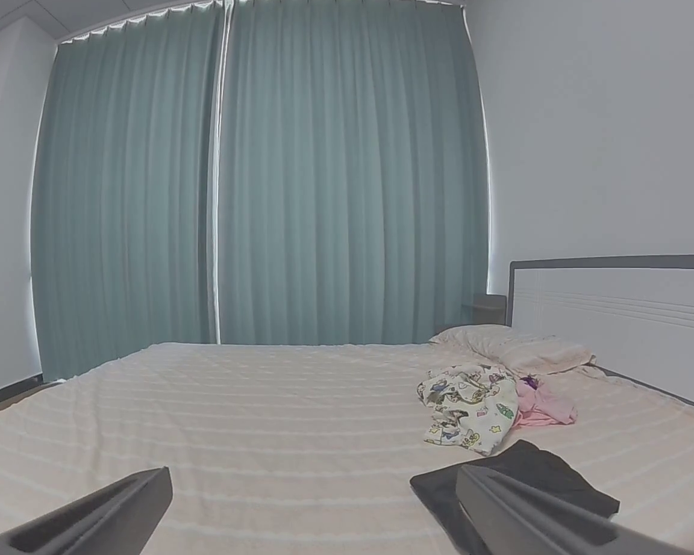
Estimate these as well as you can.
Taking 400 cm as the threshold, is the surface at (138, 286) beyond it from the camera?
nope
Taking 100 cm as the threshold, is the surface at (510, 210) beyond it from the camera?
yep
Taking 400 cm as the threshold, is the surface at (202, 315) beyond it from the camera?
nope
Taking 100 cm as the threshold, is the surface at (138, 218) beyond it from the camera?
yep
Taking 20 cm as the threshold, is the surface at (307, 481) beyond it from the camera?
yep
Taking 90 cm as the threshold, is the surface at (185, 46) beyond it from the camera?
yep
